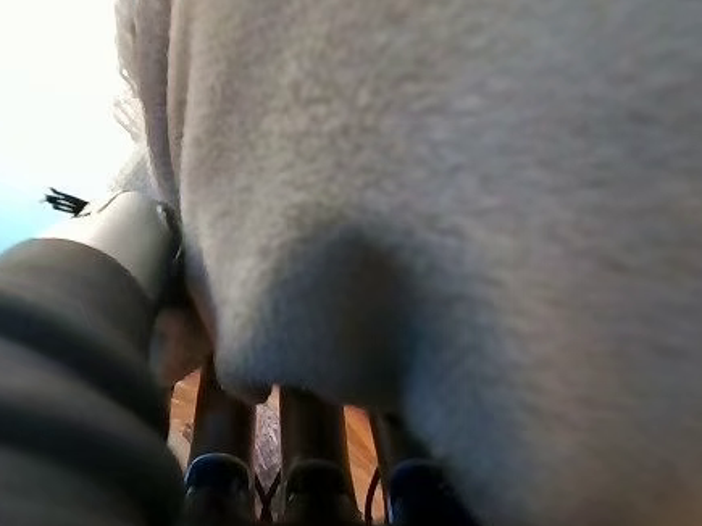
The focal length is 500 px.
Query: How far from the spot at pixel column 213, row 102 is the cloth at column 499, row 205?
(1) 23 millimetres
(2) 50 millimetres
(3) 34 millimetres
(4) 15 millimetres
Result: (2)
Query: Estimate the camera's range to the cloth at column 499, row 205.
(1) 284 millimetres
(2) 32 millimetres
(3) 66 millimetres
(4) 137 millimetres
Result: (3)
Query: farther from camera: the spot at pixel column 601, row 221 or the spot at pixel column 275, row 379?
(1) the spot at pixel column 601, row 221
(2) the spot at pixel column 275, row 379
Result: (2)
